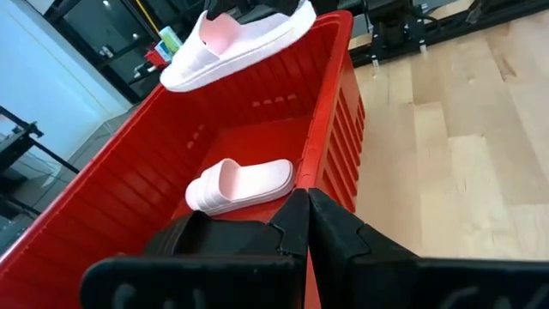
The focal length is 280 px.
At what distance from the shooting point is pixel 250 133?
73.0 cm

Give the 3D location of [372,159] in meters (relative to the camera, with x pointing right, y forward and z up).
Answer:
(0.176, 0.508, -0.004)

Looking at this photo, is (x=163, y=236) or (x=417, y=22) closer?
(x=163, y=236)

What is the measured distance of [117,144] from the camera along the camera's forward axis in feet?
1.692

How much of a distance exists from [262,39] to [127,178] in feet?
1.235

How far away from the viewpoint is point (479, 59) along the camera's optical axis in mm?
550

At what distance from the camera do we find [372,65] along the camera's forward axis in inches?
28.62

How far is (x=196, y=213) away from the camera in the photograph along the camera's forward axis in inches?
19.66

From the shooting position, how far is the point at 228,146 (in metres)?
0.728

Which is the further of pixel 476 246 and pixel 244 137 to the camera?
pixel 244 137

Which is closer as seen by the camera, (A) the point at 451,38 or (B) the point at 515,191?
(B) the point at 515,191

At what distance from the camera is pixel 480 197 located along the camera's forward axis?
14.50 inches

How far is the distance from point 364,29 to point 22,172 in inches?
190.36

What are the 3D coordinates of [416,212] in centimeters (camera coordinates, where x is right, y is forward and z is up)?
(20.2, 39.9, -8.0)

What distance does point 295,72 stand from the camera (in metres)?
0.603

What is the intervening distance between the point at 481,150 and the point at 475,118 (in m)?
0.075

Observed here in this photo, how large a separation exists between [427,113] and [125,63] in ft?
16.014

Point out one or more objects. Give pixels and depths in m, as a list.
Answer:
- slide [241, 39]: 0.387 m
